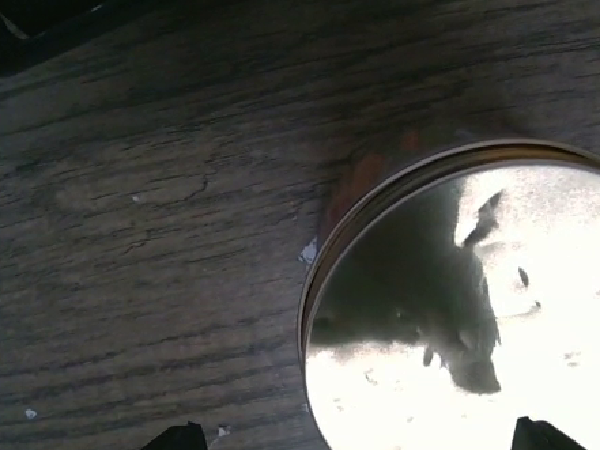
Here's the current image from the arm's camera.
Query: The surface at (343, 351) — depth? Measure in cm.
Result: 10.2 centimetres
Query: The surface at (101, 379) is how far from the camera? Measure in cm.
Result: 18.9 centimetres
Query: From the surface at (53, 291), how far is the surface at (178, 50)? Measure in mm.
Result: 88 millimetres
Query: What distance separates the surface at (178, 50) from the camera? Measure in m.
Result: 0.157 metres
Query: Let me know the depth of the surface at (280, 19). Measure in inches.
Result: 6.0 inches
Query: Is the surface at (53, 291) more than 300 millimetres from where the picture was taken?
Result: no
